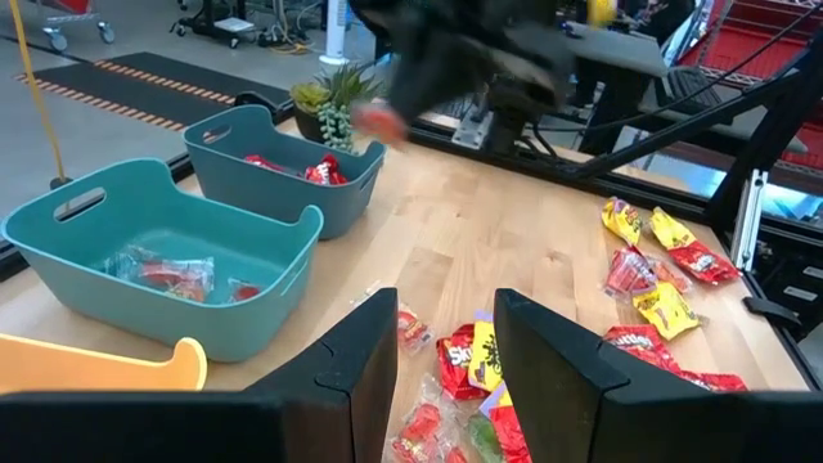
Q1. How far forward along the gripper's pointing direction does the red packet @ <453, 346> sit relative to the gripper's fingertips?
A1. 202mm

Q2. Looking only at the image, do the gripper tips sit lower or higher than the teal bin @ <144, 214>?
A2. lower

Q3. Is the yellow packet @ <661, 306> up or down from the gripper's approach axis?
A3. down

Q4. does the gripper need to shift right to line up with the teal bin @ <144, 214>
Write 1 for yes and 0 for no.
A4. 0

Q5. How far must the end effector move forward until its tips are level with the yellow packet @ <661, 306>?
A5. 299mm

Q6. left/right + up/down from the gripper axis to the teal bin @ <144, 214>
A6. left: 272mm, down: 61mm

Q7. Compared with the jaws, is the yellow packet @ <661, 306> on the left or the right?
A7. right

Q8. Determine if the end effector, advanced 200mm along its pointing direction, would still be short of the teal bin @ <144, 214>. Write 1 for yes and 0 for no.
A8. 1

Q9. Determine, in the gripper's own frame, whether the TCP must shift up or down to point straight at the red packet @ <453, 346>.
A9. down

